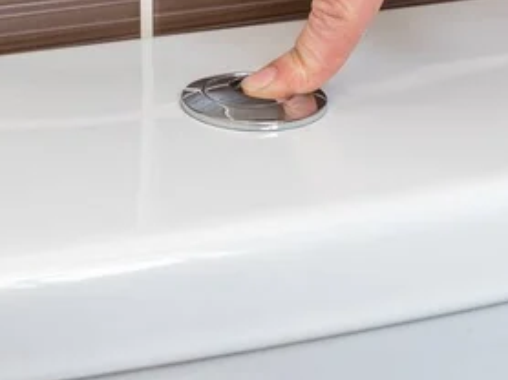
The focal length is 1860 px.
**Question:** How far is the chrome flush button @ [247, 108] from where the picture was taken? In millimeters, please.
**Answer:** 633 mm

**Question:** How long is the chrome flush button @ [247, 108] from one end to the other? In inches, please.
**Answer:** 1.9 in

